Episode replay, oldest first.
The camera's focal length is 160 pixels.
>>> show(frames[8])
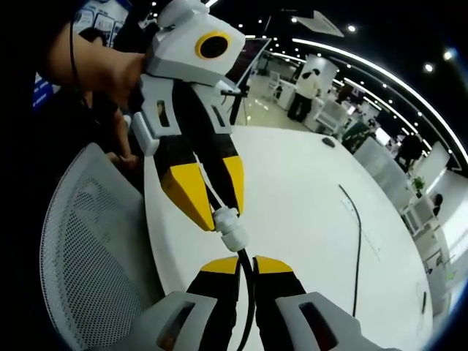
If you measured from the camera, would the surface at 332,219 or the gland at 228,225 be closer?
the gland at 228,225
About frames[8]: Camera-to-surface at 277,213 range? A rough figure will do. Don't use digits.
three hundred fifty-nine millimetres
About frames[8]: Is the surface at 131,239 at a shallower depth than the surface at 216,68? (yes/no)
no
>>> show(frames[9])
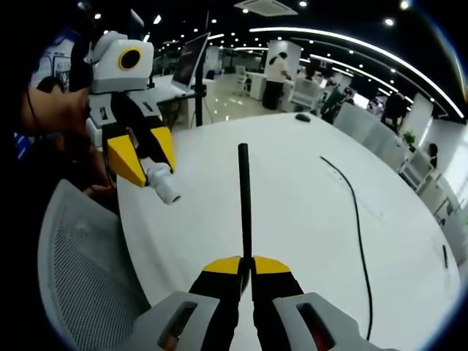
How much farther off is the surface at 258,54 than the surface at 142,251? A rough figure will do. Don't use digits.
four thousand one hundred fifty-eight millimetres
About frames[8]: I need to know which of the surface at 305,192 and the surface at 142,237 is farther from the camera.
the surface at 305,192
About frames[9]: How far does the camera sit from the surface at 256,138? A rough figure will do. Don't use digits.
five hundred sixty-six millimetres
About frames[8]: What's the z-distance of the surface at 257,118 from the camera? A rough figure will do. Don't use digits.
two thousand eight hundred forty-four millimetres
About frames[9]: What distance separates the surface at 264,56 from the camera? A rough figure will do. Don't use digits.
four thousand three hundred forty millimetres
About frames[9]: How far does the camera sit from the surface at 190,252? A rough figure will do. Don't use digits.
two hundred forty-two millimetres
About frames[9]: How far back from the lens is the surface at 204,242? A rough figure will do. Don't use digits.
two hundred sixty-one millimetres
